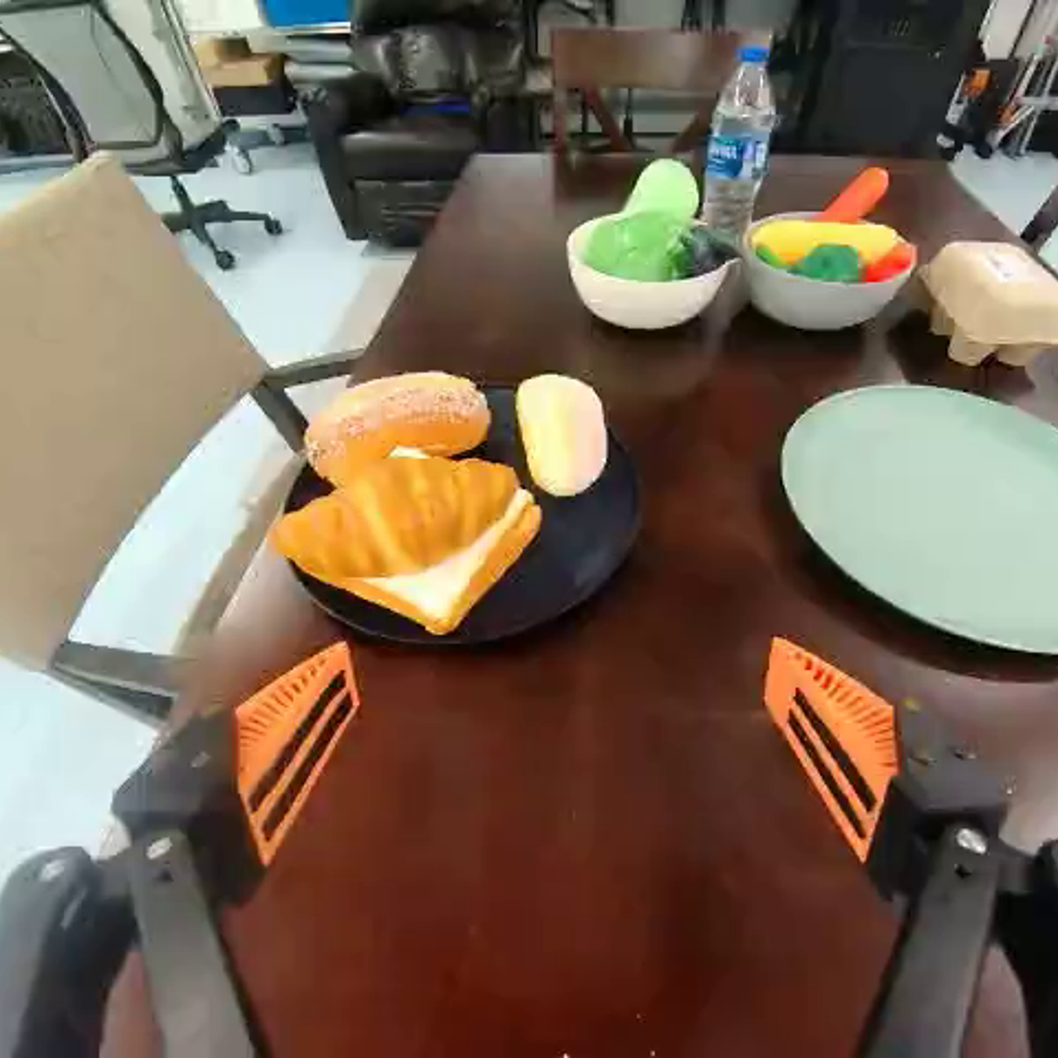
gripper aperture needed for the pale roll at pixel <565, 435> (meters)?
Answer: 0.061
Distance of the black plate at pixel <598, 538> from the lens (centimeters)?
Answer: 36.3
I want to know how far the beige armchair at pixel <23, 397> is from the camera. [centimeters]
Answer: 47.6
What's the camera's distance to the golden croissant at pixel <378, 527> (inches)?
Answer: 11.2
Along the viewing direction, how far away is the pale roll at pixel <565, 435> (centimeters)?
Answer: 36.4
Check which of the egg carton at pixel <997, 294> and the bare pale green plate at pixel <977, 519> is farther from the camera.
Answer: egg carton
